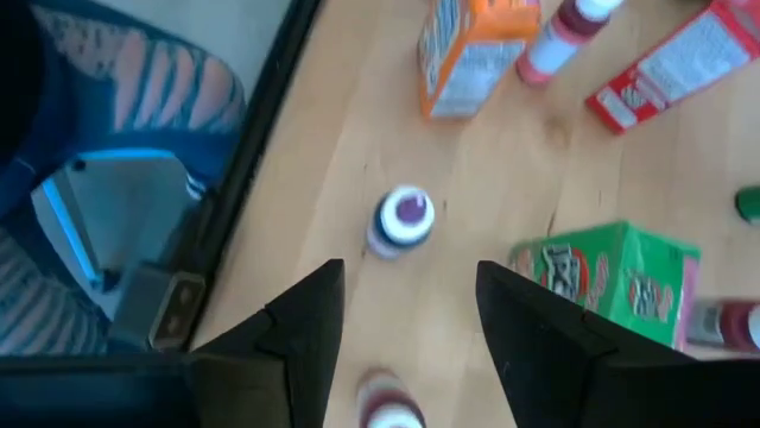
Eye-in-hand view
What's the distance from the claw tips to the violet-capped bottle at x=404, y=220?
0.092 m
What's the distance from the claw tips to the green cereal box at x=606, y=279?
0.129 m
